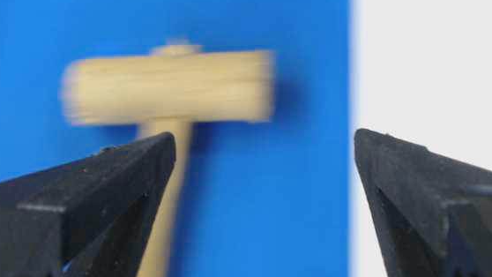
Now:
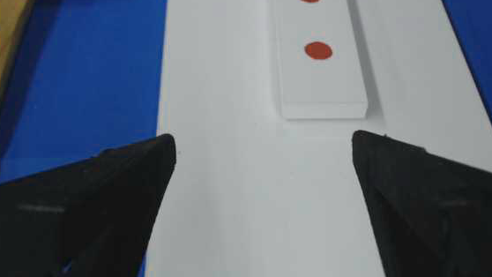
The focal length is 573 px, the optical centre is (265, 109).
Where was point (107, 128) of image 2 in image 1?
out of view
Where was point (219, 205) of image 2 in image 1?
out of view
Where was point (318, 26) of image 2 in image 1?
out of view
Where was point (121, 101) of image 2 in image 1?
out of view
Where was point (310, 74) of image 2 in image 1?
out of view
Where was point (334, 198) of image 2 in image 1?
out of view
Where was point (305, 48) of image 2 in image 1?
out of view
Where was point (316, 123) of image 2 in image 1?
out of view
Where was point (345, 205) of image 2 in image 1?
out of view
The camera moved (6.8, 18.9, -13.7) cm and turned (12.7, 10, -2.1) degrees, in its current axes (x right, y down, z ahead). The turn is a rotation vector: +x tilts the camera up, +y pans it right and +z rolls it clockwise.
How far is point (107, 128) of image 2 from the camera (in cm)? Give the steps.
Match in image 1: out of view, so can't triangulate
Depth ≈ 37.0 cm
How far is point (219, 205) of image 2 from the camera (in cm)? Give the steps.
Match in image 1: out of view, so can't triangulate
Depth ≈ 33.4 cm
